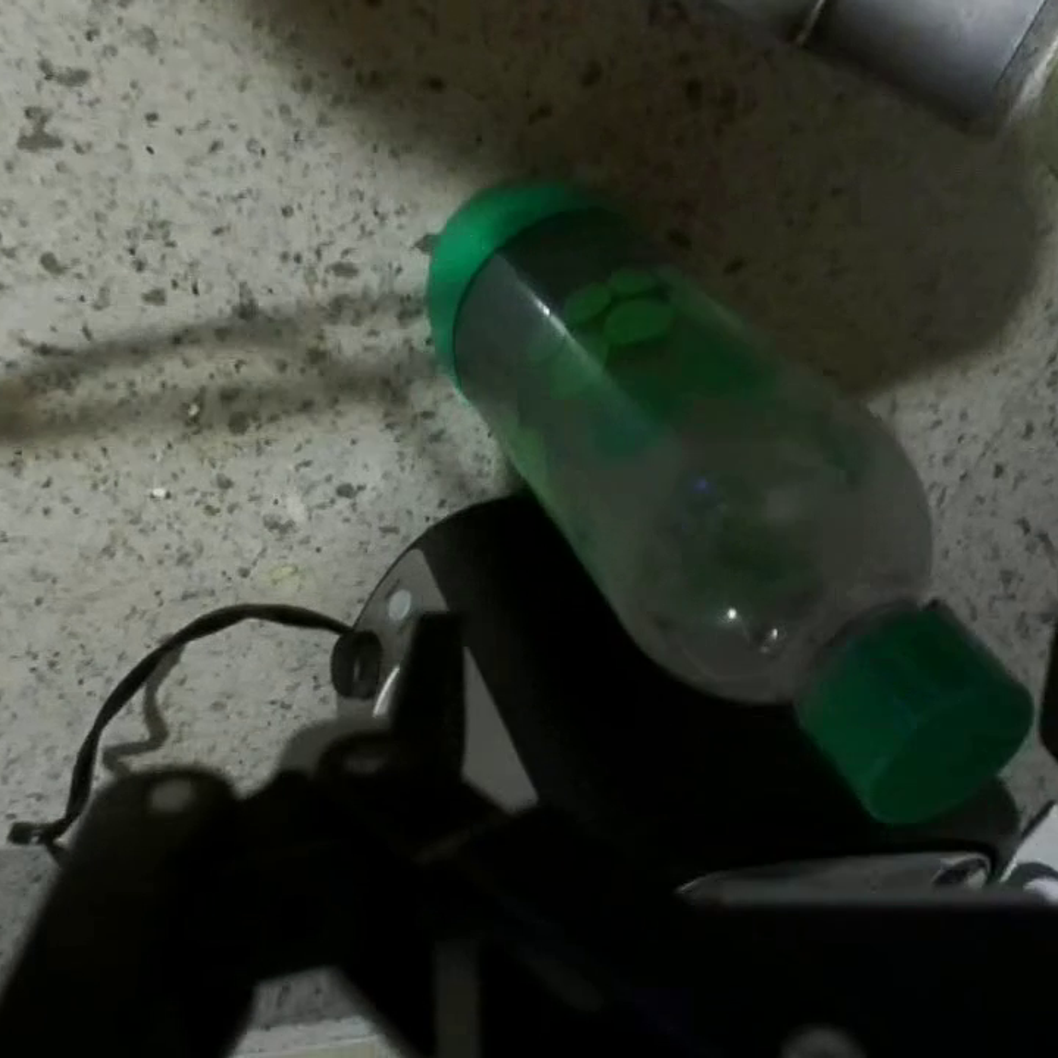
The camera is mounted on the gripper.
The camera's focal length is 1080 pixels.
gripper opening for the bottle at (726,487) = 8 centimeters
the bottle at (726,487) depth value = 25 centimeters
